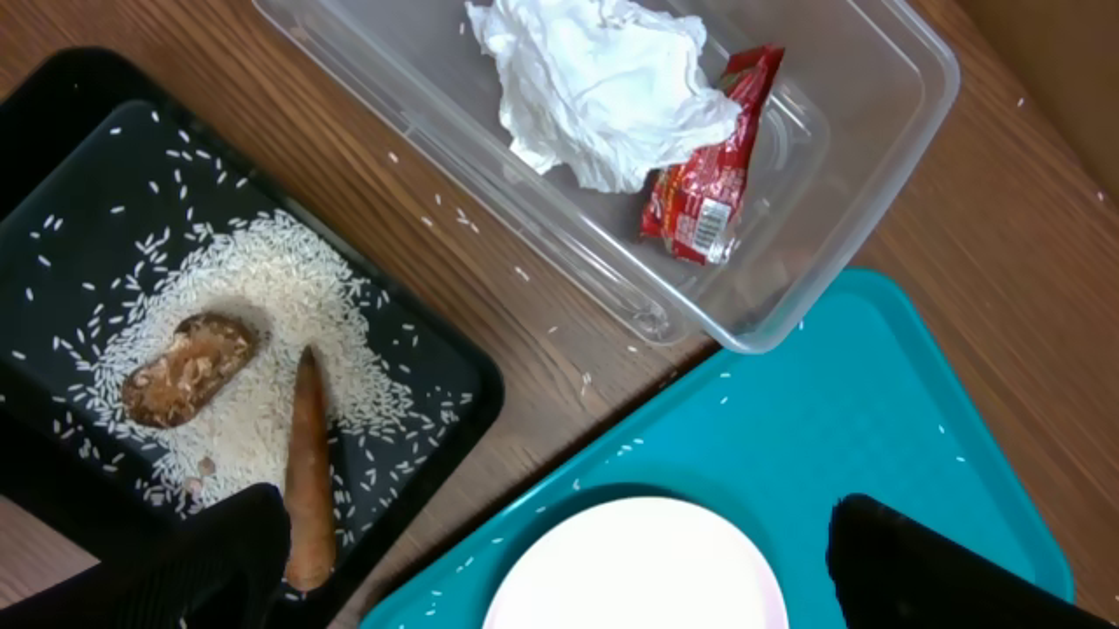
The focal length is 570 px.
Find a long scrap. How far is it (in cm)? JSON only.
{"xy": [310, 463], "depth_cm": 29.4}
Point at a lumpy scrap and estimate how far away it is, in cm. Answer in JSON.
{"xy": [189, 364], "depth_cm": 27.9}
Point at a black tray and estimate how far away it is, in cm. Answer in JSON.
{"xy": [70, 123], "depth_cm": 28.7}
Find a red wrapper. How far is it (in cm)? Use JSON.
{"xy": [708, 166], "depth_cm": 33.0}
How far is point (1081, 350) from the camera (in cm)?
41.3
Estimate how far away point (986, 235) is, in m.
0.400
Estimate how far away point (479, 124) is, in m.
0.318
